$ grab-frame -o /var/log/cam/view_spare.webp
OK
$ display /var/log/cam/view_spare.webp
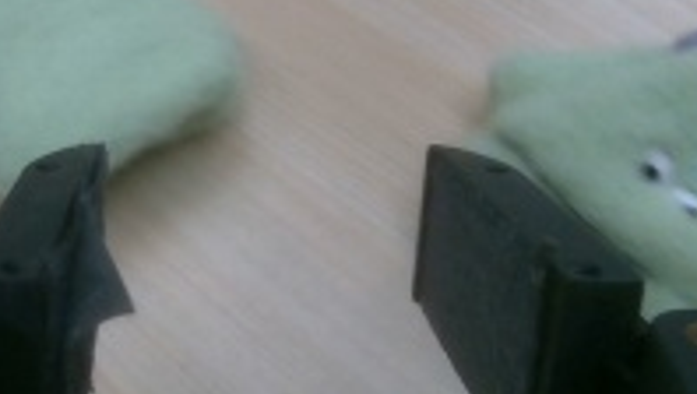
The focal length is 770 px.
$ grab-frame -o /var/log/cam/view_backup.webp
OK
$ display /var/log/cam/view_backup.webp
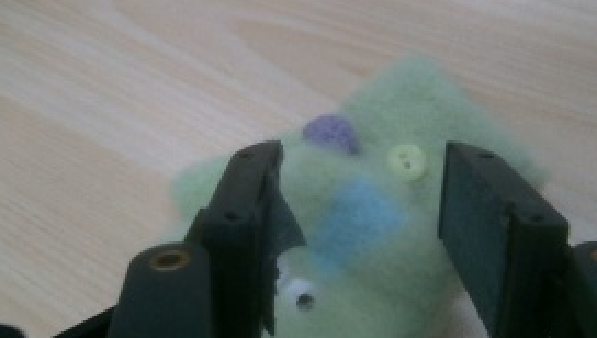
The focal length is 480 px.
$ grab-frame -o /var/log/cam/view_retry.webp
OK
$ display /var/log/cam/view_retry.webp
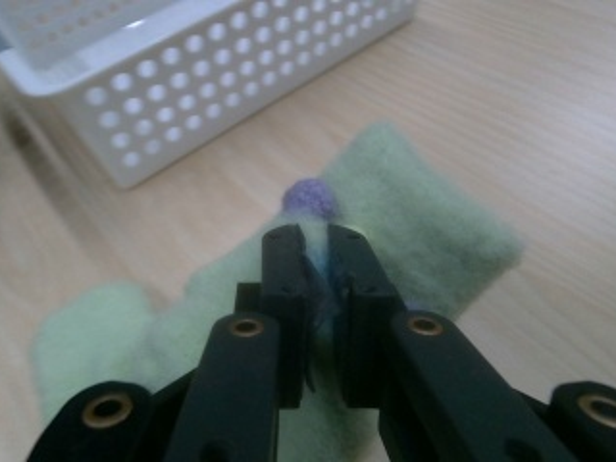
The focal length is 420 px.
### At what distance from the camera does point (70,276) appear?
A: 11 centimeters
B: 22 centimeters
B

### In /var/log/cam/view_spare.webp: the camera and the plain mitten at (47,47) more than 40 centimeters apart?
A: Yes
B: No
B

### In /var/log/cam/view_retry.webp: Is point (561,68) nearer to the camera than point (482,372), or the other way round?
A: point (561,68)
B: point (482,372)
B

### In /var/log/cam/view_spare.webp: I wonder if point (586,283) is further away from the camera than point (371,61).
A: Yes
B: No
B

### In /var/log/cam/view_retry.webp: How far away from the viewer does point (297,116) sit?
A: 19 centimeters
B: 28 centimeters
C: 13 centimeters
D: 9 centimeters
B

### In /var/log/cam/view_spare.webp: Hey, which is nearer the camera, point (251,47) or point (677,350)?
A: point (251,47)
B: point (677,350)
B

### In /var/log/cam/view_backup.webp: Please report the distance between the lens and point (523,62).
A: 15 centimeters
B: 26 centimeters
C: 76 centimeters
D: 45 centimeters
A

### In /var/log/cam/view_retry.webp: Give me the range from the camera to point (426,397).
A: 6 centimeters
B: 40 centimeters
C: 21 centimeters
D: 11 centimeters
A

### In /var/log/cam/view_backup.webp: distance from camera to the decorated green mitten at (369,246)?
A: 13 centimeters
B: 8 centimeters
A

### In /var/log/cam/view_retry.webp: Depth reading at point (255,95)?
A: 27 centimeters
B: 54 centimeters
A

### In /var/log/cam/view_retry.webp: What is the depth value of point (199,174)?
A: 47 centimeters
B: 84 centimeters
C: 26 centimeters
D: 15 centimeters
C

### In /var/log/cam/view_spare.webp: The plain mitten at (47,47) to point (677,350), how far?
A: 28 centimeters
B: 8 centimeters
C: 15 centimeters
C

